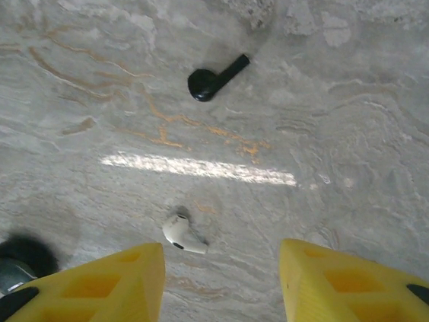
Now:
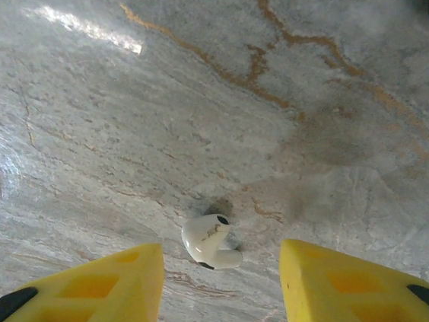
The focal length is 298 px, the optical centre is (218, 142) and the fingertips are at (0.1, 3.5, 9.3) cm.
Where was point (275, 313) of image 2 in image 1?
[262, 307]
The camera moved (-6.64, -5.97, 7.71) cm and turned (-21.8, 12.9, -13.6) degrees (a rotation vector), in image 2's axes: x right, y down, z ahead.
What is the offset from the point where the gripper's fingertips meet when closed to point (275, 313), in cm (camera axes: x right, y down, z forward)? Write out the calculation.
In image 1: (262, 307)
Lens distortion: small
Corrected for the turn = (262, 307) rotated by (21.8, -12.9, 13.6) degrees = (170, 178)
Parallax in y = 178 - 313 = -135 px
Pixels from centre = 178 - 142 = 36 px
Depth = (focal length · move down - pixels from centre · move ahead) / parallax = (298 · (-5.97) - 36 · 7.71) / (-135) = (-1779.06 - 277.56) / (-135) = -2056.62 / (-135) = 15.2 cm
Right of the camera = (x - centre x) · depth / focal length = (275 - 218) · 15.2 / 298 = 2.9 cm
Down from the camera = (y - centre y) · depth / focal length = (313 - 142) · 15.2 / 298 = 8.7 cm
Offset = (right, down, depth) - fingertips = (2.9, 8.7, 15.2) - (0.1, 3.5, 9.3) = (2.8, 5.2, 5.9) cm
Between the fingers? no
